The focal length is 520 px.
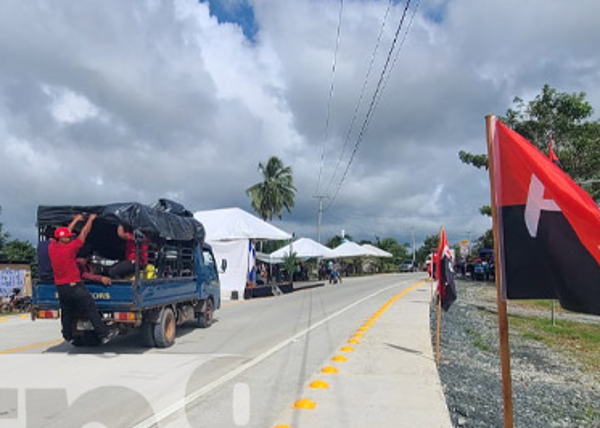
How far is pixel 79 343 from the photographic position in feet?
32.5

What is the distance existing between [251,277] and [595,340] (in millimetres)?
17996

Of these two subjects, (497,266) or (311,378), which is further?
(311,378)

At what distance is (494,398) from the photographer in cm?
697

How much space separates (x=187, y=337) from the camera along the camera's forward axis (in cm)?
1199

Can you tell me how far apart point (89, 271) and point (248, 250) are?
60.2ft

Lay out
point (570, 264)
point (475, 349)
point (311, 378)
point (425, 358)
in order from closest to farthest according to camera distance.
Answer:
point (570, 264) < point (311, 378) < point (425, 358) < point (475, 349)

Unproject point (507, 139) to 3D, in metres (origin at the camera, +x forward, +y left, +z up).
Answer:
(2.96, -1.05, 0.36)

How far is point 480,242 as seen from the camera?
71.0 metres

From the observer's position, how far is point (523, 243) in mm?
2806

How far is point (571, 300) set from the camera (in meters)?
2.63

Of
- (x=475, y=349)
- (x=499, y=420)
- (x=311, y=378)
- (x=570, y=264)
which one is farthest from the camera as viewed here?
(x=475, y=349)

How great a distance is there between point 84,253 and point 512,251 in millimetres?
9808

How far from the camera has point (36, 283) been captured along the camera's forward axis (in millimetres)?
9983

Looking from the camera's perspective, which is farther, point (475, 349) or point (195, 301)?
point (195, 301)

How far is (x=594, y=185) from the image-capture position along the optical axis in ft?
82.2

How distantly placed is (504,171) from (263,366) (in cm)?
639

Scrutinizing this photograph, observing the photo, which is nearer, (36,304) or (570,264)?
(570,264)

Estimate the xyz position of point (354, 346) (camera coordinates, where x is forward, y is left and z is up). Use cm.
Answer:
(1019, -103, -263)

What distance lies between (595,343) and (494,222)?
1212 cm

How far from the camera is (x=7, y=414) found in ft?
17.3

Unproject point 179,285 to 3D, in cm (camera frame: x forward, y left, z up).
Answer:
(1141, 273, -164)

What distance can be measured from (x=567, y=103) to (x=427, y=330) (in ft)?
55.2
